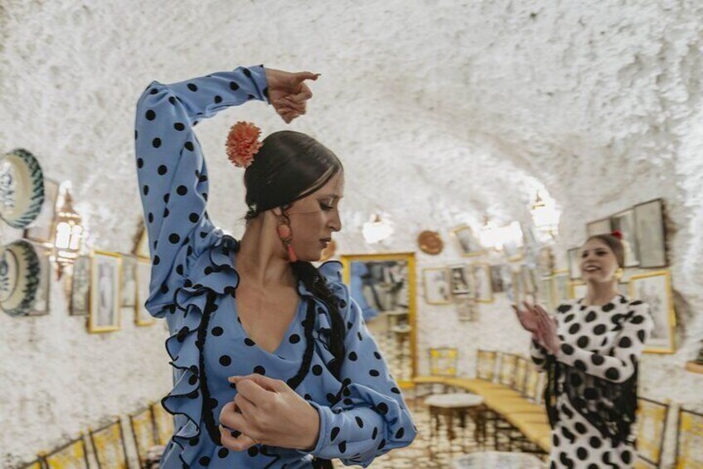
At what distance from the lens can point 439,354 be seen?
507cm

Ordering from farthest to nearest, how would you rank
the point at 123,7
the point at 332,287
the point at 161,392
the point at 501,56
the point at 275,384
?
the point at 161,392
the point at 501,56
the point at 123,7
the point at 332,287
the point at 275,384

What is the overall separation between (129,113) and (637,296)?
6.72 ft

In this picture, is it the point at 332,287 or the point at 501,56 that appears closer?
the point at 332,287

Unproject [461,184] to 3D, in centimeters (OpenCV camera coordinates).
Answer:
(78, -35, 444)

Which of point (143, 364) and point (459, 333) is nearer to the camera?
point (143, 364)

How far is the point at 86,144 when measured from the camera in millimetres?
2178

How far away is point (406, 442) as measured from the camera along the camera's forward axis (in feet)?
2.31

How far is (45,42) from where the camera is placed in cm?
179

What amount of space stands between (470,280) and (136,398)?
287 cm

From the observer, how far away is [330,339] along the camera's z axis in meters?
0.73

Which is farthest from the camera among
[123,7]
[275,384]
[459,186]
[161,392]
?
[459,186]

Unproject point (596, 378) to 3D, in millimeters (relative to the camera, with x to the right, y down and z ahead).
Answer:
(763, 449, 1940)

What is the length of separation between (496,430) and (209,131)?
244cm

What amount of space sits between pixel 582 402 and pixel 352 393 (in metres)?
1.48

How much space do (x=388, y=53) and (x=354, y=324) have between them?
2087 mm

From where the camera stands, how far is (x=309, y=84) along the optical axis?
281 cm

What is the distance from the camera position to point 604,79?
2275mm

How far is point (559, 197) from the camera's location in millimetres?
3148

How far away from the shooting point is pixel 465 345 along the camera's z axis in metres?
4.92

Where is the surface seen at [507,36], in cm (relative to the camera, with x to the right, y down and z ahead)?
(59, -74, 233)

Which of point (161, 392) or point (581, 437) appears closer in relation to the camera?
point (581, 437)

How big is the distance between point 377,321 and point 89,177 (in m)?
3.28
